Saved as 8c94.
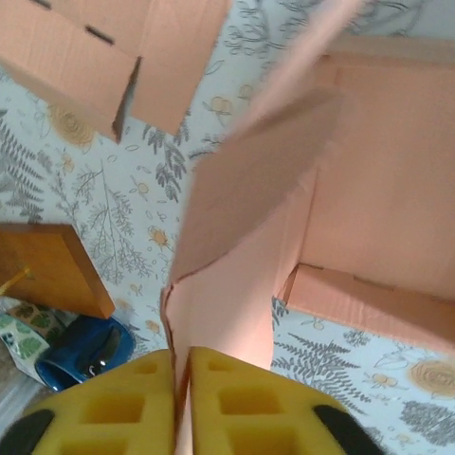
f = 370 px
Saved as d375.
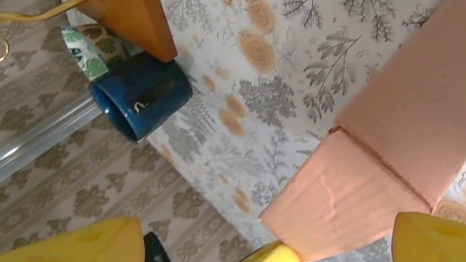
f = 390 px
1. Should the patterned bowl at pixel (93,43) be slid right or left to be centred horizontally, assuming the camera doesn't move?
right
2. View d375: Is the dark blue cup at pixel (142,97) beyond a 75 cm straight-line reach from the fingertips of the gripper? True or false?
false
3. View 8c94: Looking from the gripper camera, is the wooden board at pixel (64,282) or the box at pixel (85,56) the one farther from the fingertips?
wooden board
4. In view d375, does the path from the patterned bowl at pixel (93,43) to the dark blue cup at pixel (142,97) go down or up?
down
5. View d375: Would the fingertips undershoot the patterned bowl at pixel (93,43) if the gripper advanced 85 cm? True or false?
false
